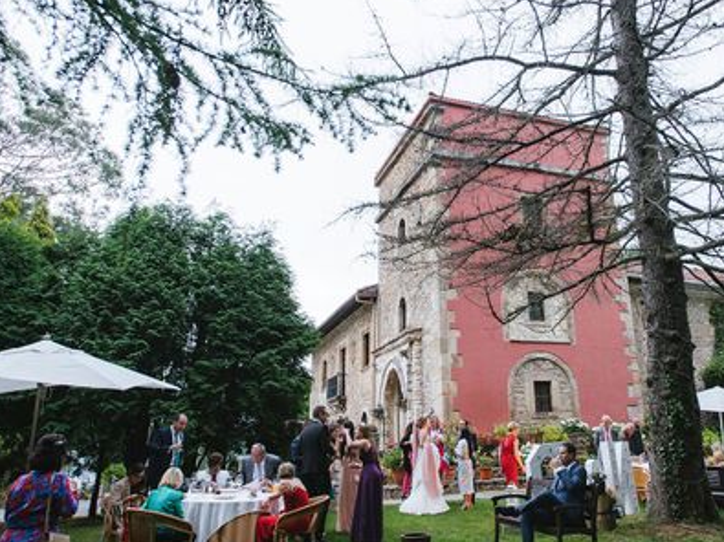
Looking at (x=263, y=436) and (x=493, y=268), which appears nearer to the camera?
(x=493, y=268)

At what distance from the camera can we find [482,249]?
23.2 ft

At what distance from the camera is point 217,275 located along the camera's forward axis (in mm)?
13199

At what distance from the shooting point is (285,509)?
25.3ft

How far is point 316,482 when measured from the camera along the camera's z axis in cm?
863

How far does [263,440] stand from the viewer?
13.2 metres

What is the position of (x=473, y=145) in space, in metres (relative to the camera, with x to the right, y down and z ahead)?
(1.28, -1.43, 6.75)

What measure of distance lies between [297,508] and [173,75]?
5.46 metres

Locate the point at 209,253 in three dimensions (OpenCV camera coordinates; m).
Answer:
(-3.13, -0.42, 13.59)

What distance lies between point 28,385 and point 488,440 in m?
11.1

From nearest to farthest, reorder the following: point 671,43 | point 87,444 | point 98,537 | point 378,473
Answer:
point 671,43 → point 378,473 → point 98,537 → point 87,444

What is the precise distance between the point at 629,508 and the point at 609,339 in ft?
31.0

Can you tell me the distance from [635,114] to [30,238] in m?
11.8

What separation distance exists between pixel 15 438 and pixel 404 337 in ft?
32.6

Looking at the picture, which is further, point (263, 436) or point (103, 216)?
point (103, 216)

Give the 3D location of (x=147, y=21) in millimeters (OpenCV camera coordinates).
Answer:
(-1045, -1249, 3128)

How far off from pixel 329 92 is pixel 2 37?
1.52 meters

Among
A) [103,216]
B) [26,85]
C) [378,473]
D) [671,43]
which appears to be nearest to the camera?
[26,85]

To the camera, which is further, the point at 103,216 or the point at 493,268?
the point at 103,216

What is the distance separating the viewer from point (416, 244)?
7.44 metres

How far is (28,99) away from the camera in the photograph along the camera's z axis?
3.10 meters

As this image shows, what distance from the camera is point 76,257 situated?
1410 cm

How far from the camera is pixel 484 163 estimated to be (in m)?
6.60
